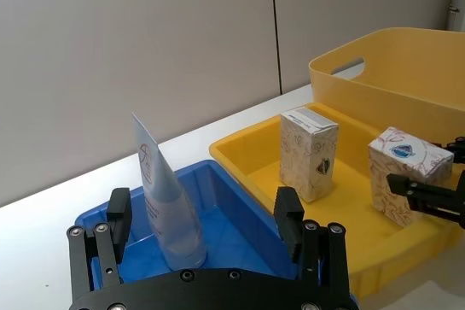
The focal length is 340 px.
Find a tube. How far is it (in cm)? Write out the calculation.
Position in the image: (168, 204)
Edges: (145, 199), (180, 184)
Apparent size = √((180 − 145)² + (199 − 184)²) = 38 px
Actual size ≈ 3.2 cm
Depth = focal length × actual size ÷ apparent size = 340 × 3.2 ÷ 38 = 28.6 cm
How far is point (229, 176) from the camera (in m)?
0.35
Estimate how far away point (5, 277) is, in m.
0.38
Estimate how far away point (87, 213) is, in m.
0.37
